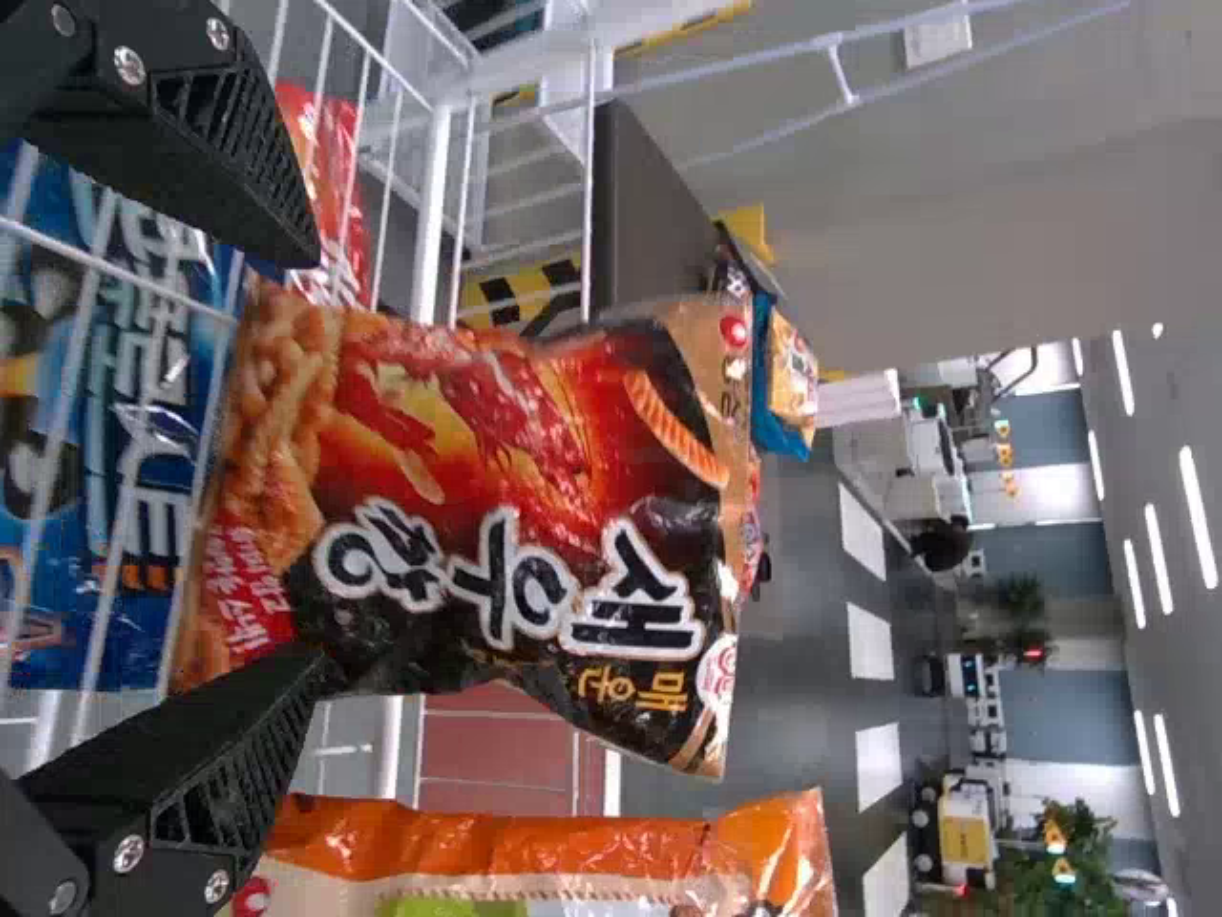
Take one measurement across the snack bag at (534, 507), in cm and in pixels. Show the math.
Real size ≈ 17.5 cm
Opposite edges: (223, 455), (743, 542)
Apparent size = sqrt((743 - 223)^2 + (542 - 455)^2) = 527 px
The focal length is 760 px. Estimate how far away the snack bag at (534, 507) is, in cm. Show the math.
Distance = focal length * real size / apparent size = 760 * 17.5 / 527 = 25.2 cm
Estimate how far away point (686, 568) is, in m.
0.245
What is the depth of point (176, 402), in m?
0.306
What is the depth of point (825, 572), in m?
5.069
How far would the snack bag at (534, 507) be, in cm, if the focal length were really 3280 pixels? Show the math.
Distance = focal length * real size / apparent size = 3280 * 17.5 / 527 = 108.9 cm
